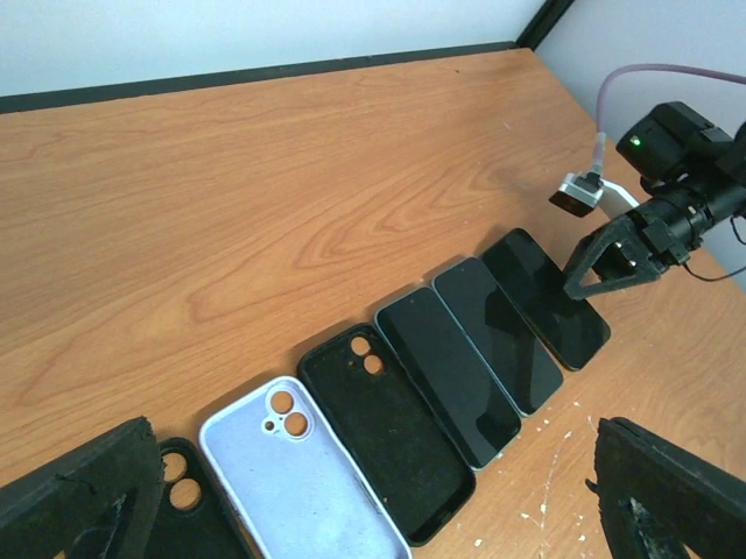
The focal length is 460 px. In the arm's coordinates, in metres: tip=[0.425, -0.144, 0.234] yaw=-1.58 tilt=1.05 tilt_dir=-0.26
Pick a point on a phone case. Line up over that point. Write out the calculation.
Phone case: at (307, 503)
Spot straight below the gripper: (229, 524)
Offset right in the picture ≈ 0.047 m
Offset up in the picture ≈ 0.014 m
Picture right, in the arm's axes = (cos(yaw), sin(yaw)) = (cos(-1.58), sin(-1.58)) = (-0.009, -1.000)
Picture up, in the arm's axes = (-sin(yaw), cos(yaw)) = (1.000, -0.009)
Move = offset right × picture right + offset up × picture up = 0.047 × (-0.009, -1.000) + 0.014 × (1.000, -0.009) = (0.014, -0.047) m
Goal = tip + move = (0.425, -0.144) + (0.014, -0.047) = (0.439, -0.191) m
Length of the move = √(0.014² + (-0.047)²) = 0.049 m
Lined up before moving (within 0.02 m)? 0.049 ≥ 0.02, so no
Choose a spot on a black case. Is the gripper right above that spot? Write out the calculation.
Black case: at (203, 532)
Spot straight below the gripper: (229, 524)
Offset right in the picture ≈ -0.013 m
Offset up in the picture ≈ -0.004 m
Picture right, in the arm's axes = (cos(yaw), sin(yaw)) = (cos(-1.58), sin(-1.58)) = (-0.009, -1.000)
Picture up, in the arm's axes = (-sin(yaw), cos(yaw)) = (1.000, -0.009)
Move = offset right × picture right + offset up × picture up = -0.013 × (-0.009, -1.000) + (-0.004) × (1.000, -0.009) = (-0.004, 0.013) m
Goal = tip + move = (0.425, -0.144) + (-0.004, 0.013) = (0.421, -0.131) m
Length of the move = √((-0.004)² + 0.013²) = 0.014 m
Lined up (within 0.02 m)? 0.014 < 0.02, so yes
